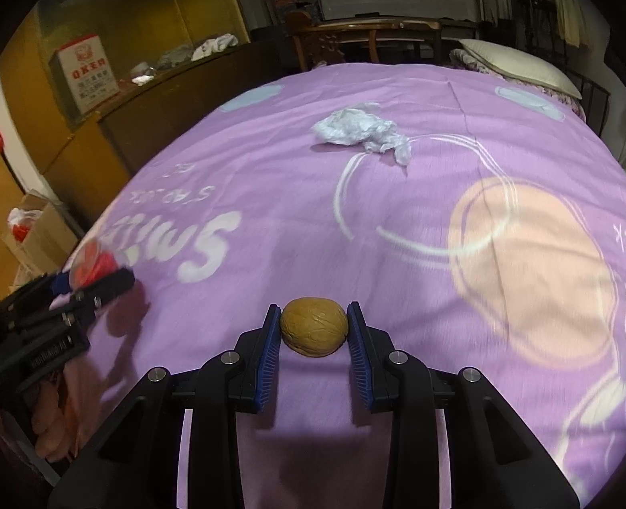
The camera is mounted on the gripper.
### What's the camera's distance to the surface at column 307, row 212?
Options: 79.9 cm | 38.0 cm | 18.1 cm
18.1 cm

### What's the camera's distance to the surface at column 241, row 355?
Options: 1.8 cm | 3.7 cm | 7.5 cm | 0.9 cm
7.5 cm

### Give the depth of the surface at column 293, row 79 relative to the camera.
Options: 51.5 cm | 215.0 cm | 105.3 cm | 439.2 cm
51.5 cm

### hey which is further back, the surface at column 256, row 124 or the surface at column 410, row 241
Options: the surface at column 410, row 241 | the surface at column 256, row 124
the surface at column 256, row 124

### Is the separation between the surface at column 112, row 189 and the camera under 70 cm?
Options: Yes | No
Yes

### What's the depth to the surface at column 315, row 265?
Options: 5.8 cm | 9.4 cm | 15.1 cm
15.1 cm

